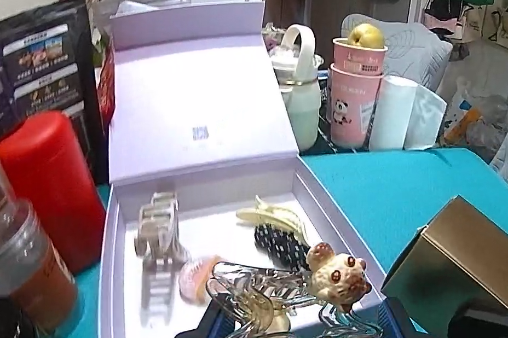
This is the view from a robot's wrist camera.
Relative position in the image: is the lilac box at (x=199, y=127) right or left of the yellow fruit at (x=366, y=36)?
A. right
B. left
B.

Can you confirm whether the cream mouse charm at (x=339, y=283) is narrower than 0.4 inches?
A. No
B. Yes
A.

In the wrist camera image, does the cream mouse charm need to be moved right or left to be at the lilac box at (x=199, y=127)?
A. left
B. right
A.

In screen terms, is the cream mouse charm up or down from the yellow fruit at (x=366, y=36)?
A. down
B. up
A.

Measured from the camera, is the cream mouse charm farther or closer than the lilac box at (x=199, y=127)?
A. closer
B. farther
A.

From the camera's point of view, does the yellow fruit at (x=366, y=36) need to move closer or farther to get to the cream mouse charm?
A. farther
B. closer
B.

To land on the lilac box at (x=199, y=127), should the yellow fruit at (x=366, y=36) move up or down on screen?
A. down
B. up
A.

